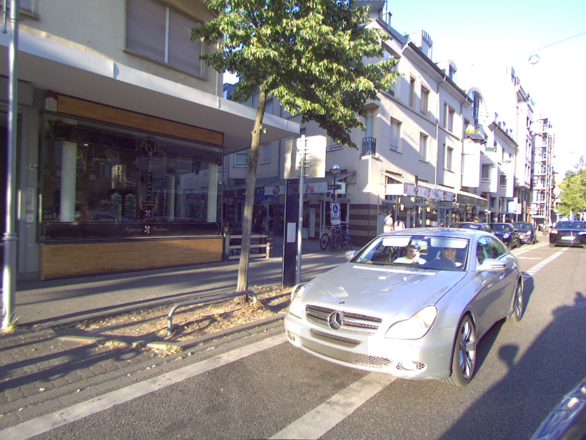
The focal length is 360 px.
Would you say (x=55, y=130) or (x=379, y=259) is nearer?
(x=379, y=259)

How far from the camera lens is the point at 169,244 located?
9.20m

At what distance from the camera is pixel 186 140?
9537 millimetres

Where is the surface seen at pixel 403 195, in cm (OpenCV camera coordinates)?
(610, -130, 2020)

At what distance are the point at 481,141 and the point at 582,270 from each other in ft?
65.9

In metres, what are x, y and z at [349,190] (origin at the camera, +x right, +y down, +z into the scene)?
(2.88, -1.45, 18.54)

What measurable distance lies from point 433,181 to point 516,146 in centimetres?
2885

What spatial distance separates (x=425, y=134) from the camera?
23048 mm

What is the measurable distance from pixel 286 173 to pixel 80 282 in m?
4.54

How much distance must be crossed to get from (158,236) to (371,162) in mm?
11476

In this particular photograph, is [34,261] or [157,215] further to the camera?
[157,215]

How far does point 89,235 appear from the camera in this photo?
7.71 metres

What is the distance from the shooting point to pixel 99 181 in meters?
17.0

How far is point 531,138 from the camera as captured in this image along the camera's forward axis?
47.1 m

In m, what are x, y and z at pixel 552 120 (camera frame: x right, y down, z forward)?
(39.98, -14.70, 56.91)

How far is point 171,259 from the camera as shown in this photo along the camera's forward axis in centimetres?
925

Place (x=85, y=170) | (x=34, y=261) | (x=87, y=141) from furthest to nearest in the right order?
(x=85, y=170) → (x=87, y=141) → (x=34, y=261)

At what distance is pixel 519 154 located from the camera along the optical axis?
150 ft

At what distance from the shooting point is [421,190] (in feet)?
61.3

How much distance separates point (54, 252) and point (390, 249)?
256 inches

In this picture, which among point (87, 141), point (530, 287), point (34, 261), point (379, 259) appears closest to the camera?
point (379, 259)

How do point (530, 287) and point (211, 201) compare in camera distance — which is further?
point (211, 201)

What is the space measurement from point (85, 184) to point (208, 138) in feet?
32.3
